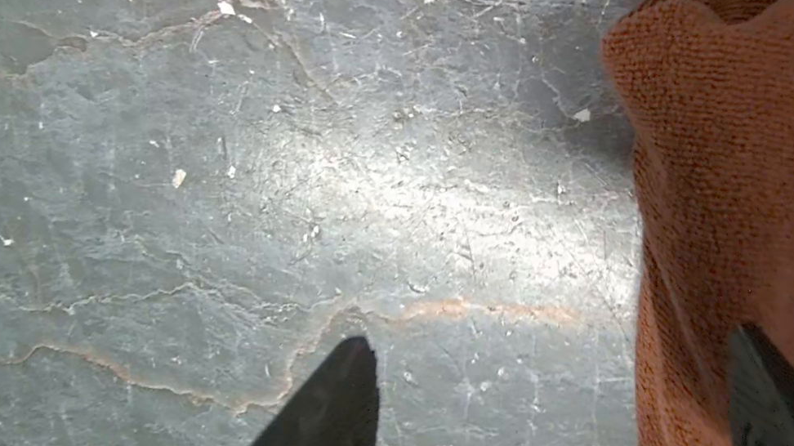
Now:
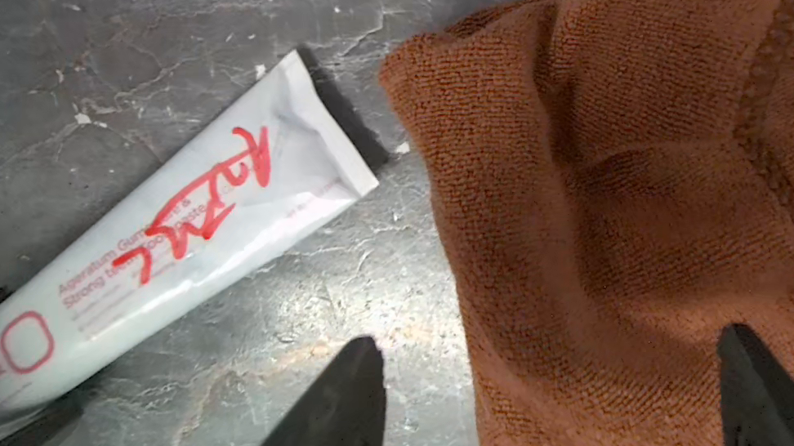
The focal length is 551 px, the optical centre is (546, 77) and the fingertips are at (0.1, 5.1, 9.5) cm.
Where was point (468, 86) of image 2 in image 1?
[745, 89]
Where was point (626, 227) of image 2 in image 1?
out of view
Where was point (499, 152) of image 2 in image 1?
[770, 181]
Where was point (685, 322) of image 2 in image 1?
out of view
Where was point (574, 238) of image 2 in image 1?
out of view
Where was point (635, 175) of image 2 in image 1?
out of view
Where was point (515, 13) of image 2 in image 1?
out of view
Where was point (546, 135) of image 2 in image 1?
out of view
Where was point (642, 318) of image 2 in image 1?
out of view
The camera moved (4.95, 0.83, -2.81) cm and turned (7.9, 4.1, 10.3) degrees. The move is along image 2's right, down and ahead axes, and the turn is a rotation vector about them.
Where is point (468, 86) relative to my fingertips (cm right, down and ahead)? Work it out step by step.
Match in image 1: (745, 89)
Lens distortion: small
With the camera's turn undone = (745, 89) rotated by (-7.9, -4.1, -10.3) degrees = (709, 132)
Parallax in x = 709 - 468 = 241 px
Pixels from centre = 709 - 546 = 163 px
Depth = (focal length · move right - pixels from centre · move ahead) / parallax = (551 · 4.95 - 163 · (-2.81)) / 241 = (2727.45 - (-458.03)) / 241 = 3185.48 / 241 = 13.2 cm
Right of the camera = (x - centre x) · depth / focal length = (468 - 546) · 13.2 / 551 = -1.9 cm
Down from the camera = (y - centre y) · depth / focal length = (86 - 77) · 13.2 / 551 = 0.2 cm
Offset = (right, down, depth) - fingertips = (-1.9, 0.2, 13.2) - (0.1, 5.1, 9.5) = (-2.0, -4.9, 3.7) cm
Between the fingers? no
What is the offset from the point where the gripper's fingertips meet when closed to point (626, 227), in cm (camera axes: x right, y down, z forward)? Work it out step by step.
Match in image 1: out of view, so can't triangulate
Depth by eye ≈ 14.6 cm
Right of the camera ≈ 2.1 cm
Down from the camera ≈ 3.7 cm
Offset = (right, down, depth) - fingertips = (2.1, 3.7, 14.6) - (0.1, 5.1, 9.5) = (2.0, -1.4, 5.1) cm
Between the fingers? no
